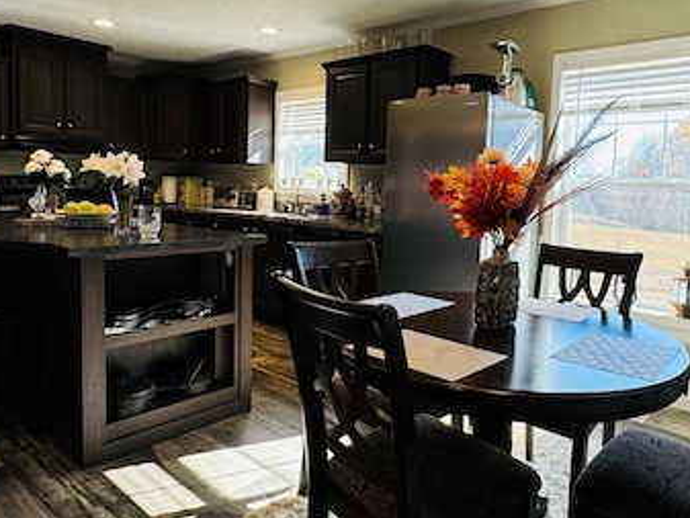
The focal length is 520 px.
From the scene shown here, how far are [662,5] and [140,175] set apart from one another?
122 inches

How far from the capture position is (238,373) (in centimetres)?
287

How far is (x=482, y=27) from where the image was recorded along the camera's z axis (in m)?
3.67

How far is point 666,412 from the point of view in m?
2.87

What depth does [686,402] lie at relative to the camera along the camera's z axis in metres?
2.90

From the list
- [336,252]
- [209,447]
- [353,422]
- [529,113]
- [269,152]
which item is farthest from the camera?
[269,152]

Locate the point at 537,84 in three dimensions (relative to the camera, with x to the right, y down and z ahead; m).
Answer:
(1.33, -1.19, 3.38)

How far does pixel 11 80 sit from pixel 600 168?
4915 millimetres

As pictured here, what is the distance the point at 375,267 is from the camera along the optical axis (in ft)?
7.57

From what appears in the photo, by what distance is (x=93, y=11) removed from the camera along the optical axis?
422 centimetres

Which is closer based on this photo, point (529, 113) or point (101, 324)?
point (101, 324)

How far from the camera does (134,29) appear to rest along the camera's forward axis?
4712mm

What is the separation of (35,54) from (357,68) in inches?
117

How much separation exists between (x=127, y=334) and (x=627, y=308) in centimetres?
211

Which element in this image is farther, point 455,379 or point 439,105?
point 439,105

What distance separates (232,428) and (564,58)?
2.97 m

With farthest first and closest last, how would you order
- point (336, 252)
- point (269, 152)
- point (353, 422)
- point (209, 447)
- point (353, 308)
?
point (269, 152) > point (209, 447) > point (336, 252) > point (353, 422) > point (353, 308)

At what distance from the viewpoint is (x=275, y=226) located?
4587 mm

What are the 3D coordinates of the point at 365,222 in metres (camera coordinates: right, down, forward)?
(0.20, -0.33, 4.39)

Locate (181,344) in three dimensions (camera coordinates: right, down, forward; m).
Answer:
(-0.82, 0.43, 2.82)

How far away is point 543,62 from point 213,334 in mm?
2689

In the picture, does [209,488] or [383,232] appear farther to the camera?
[383,232]

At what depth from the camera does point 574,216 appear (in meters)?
3.32
